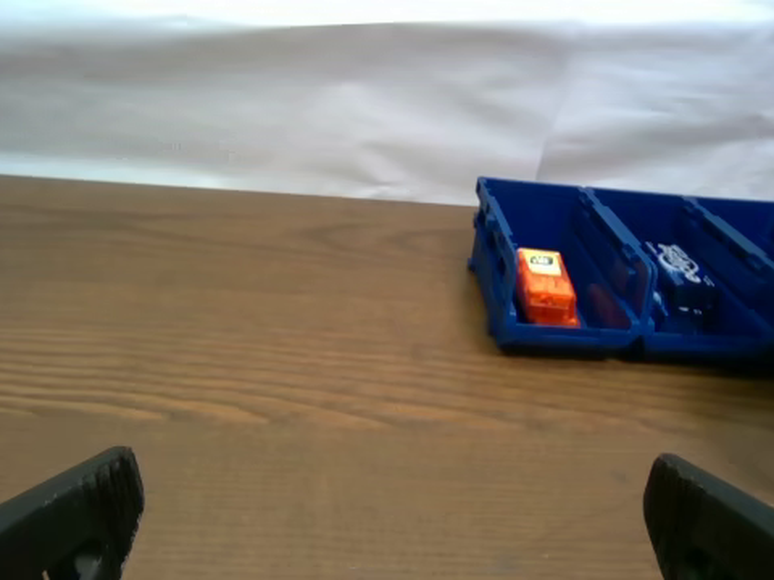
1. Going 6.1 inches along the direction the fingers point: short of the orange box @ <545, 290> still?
yep
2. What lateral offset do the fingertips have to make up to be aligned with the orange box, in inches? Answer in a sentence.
It's 4.1 inches right.
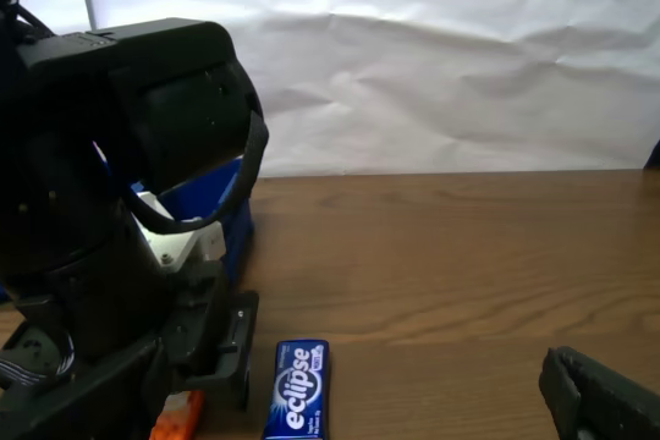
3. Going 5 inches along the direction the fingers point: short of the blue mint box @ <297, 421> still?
nope
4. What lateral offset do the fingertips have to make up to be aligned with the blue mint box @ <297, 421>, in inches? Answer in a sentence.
It's 1.6 inches left.
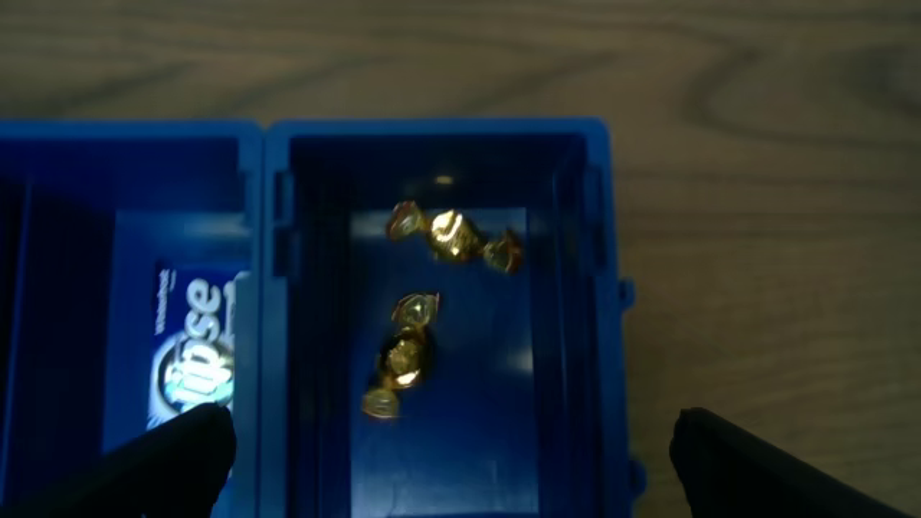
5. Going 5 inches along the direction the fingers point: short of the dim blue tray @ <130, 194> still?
nope
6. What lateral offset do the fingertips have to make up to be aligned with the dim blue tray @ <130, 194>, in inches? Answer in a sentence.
It's 5.0 inches left.
